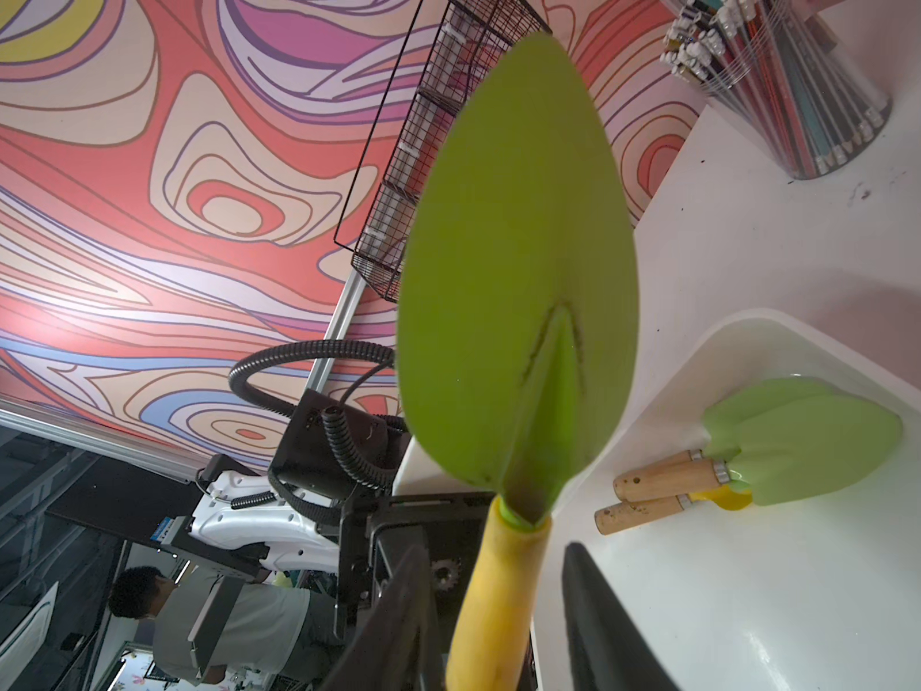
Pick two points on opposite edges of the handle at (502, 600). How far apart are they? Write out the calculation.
Physical size ≈ 1.7 cm
Opposite edges: (467, 592), (533, 608)
Size in pixels = √((533 − 467)² + (608 − 592)²) = 68 px
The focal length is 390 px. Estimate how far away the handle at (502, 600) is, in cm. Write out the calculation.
Depth = focal length × physical size ÷ size in pixels = 390 × 1.7 ÷ 68 = 9.8 cm
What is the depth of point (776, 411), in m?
0.30
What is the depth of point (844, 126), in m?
0.34
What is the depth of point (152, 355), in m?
0.64
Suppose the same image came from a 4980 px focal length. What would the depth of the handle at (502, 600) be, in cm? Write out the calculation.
Depth = focal length × physical size ÷ size in pixels = 4980 × 1.7 ÷ 68 = 124.5 cm
